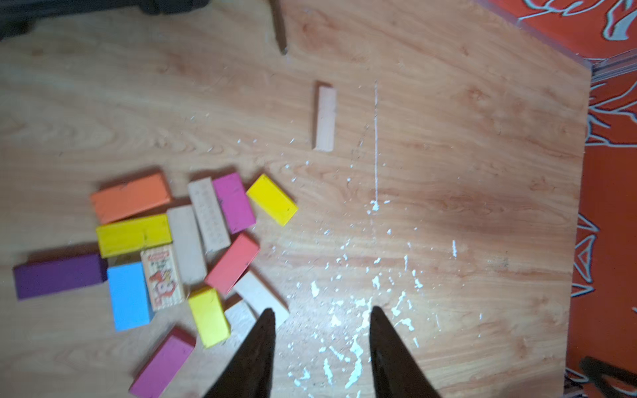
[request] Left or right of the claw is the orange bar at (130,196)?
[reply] left
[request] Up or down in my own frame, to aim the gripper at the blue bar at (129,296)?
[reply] down
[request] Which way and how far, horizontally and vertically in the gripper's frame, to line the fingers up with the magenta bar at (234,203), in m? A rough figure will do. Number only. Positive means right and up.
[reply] (-0.10, -0.04)
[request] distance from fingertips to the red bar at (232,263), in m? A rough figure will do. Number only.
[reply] 0.19
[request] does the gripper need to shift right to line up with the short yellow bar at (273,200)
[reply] no
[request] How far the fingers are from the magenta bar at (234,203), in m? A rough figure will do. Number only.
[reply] 0.19
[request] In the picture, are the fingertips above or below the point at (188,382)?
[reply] above
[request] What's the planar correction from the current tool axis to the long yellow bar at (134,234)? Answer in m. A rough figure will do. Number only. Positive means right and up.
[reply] (-0.19, -0.05)
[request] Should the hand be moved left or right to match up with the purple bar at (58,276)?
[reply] left
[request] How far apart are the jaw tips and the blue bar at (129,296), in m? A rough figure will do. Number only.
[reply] 0.24
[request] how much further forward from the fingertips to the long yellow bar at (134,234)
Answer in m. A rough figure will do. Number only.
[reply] 0.12
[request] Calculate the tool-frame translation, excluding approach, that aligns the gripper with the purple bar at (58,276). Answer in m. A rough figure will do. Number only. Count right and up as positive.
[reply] (-0.24, -0.07)
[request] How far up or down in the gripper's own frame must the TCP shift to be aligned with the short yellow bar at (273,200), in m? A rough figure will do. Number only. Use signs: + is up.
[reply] -0.04
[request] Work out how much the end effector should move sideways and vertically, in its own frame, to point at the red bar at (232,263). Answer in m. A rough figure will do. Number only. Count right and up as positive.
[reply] (-0.10, -0.10)
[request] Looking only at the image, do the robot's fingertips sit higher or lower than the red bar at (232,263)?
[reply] lower
